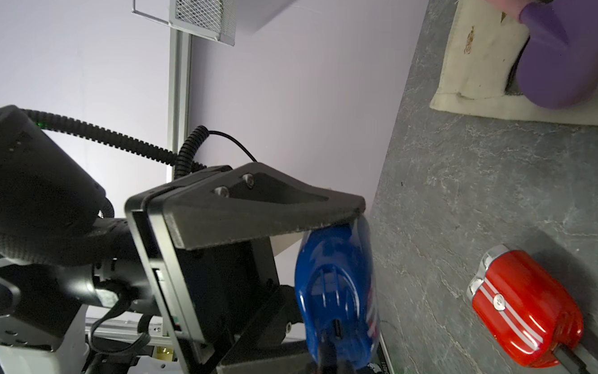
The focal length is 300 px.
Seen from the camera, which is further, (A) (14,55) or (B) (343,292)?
(A) (14,55)

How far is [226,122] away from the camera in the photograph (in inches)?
22.82

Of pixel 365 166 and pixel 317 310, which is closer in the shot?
pixel 317 310

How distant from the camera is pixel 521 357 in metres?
0.170

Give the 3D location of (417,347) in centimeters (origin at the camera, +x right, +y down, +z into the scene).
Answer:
(14.1, 17.6, 33.3)

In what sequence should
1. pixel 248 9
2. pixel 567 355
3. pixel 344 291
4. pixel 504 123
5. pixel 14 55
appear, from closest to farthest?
pixel 344 291 < pixel 567 355 < pixel 504 123 < pixel 248 9 < pixel 14 55

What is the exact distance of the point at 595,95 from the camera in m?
0.170

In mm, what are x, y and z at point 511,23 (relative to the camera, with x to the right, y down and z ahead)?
(187, -133, 259)

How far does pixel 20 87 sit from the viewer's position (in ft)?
1.869

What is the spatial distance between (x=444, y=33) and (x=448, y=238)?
26.7 centimetres

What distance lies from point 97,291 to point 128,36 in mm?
493

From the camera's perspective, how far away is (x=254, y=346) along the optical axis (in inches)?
5.93

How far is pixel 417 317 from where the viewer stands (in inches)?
13.57

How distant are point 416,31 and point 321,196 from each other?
488mm

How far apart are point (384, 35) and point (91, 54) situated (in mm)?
494

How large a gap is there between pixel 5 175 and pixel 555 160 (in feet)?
1.049

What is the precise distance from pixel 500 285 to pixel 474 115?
17.1 centimetres

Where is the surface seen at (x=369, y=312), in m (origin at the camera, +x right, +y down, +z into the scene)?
(0.026, 0.043, 0.106)

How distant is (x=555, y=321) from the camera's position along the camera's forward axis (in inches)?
6.11

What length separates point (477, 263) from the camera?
0.261 meters

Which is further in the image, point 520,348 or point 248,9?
point 248,9

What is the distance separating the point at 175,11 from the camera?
1.351 feet

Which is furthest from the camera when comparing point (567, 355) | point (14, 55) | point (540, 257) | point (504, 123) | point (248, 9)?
point (14, 55)
